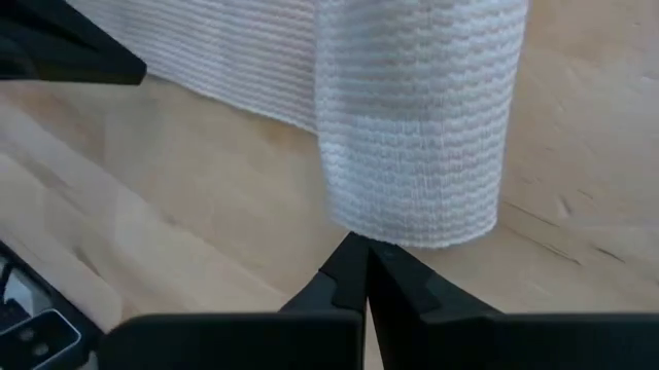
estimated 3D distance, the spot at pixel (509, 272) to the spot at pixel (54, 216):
30 cm
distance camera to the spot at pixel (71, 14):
13 cm
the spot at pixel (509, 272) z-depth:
11 cm
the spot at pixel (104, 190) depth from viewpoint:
21 cm
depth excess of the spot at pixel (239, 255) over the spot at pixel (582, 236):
7 cm
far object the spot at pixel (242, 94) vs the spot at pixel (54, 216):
The spot at pixel (54, 216)
